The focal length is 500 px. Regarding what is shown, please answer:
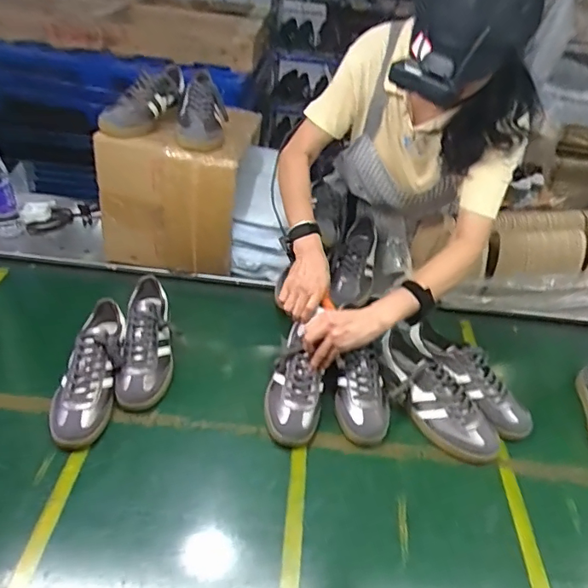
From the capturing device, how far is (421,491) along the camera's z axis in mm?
784

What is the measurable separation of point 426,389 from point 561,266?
44.5 cm

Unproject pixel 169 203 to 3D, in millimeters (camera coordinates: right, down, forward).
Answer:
(-244, -177, 969)

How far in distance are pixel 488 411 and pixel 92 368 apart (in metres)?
0.688

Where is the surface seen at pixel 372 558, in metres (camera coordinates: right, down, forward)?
(0.112, 0.376, 0.704)

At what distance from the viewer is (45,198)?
1196mm

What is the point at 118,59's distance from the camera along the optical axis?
1685 mm

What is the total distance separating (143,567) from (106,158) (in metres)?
0.684

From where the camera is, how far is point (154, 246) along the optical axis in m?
1.046

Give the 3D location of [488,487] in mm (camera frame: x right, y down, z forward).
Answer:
(315, 313, 802)

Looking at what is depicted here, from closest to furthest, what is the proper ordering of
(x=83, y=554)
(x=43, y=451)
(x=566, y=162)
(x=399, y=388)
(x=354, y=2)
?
1. (x=83, y=554)
2. (x=43, y=451)
3. (x=399, y=388)
4. (x=354, y=2)
5. (x=566, y=162)

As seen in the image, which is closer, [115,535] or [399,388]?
[115,535]

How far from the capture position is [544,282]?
106.0 centimetres

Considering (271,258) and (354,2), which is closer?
(271,258)

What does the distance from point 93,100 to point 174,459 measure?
1.412m

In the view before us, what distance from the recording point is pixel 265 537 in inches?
28.07

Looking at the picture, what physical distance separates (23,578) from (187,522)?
21.4 centimetres

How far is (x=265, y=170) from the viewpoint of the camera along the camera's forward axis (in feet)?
3.832

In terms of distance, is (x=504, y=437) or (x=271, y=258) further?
(x=271, y=258)

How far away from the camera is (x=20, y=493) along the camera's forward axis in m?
0.727

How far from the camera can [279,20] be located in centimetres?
207.2

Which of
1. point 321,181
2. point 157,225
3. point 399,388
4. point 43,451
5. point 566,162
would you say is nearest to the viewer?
point 43,451

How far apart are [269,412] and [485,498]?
37.2 centimetres
